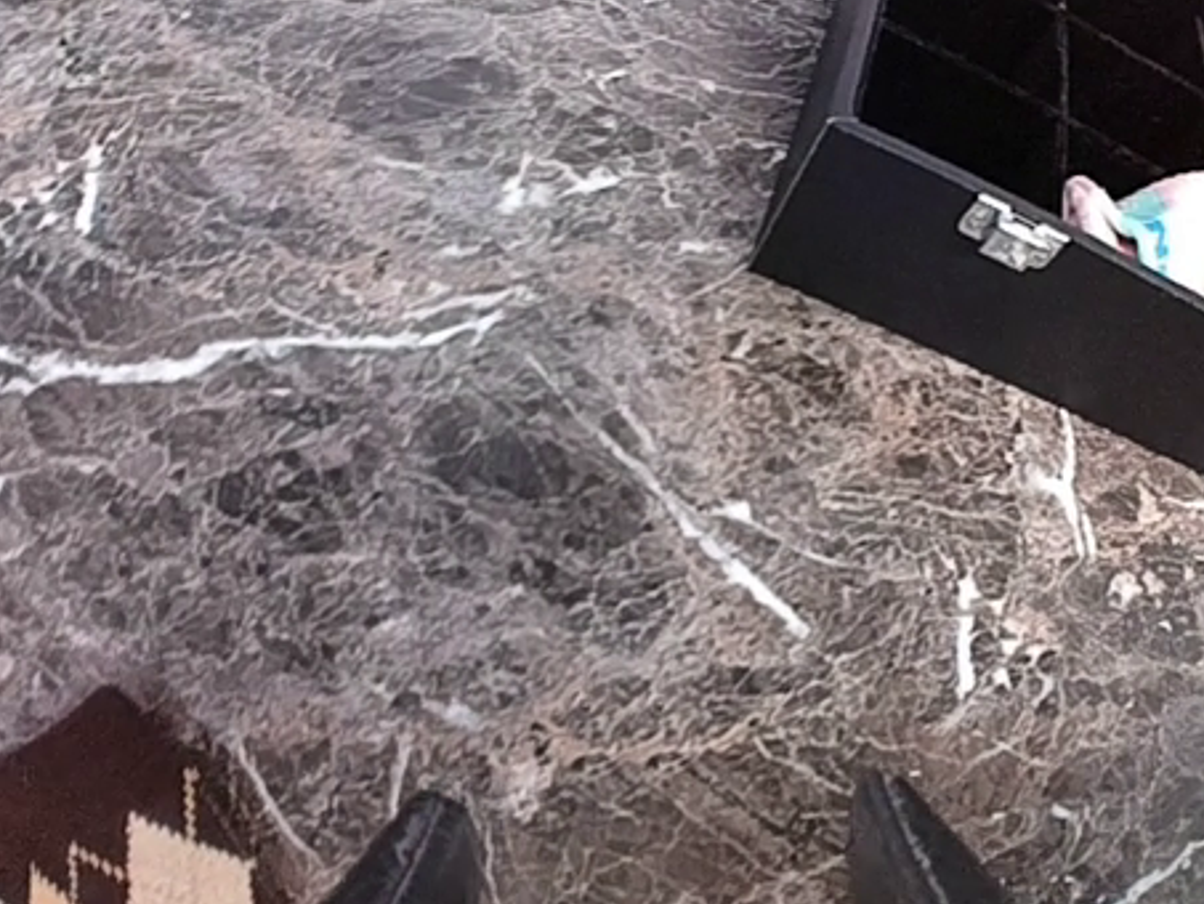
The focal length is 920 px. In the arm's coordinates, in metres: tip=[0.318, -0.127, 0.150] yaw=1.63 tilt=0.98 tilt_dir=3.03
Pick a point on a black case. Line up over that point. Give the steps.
Black case: at (1016, 46)
Going straight down, the gripper lands at: (524, 833)
Offset right in the image ≈ 0.193 m
Offset up in the image ≈ 0.293 m
Image right, in the arm's axes = (cos(yaw), sin(yaw)) = (cos(1.63), sin(1.63)) = (-0.059, 0.998)
Image up, in the arm's axes = (-sin(yaw), cos(yaw)) = (-0.998, -0.059)
Move = offset right × image right + offset up × image up = 0.193 × (-0.059, 0.998) + 0.293 × (-0.998, -0.059) = (-0.304, 0.175) m
Goal = tip + move = (0.318, -0.127) + (-0.304, 0.175) = (0.014, 0.048) m
Distance to move = √((-0.304)² + 0.175²) = 0.351 m
Lined up to begin with (within 0.02 m)? 0.351 ≥ 0.02, so no
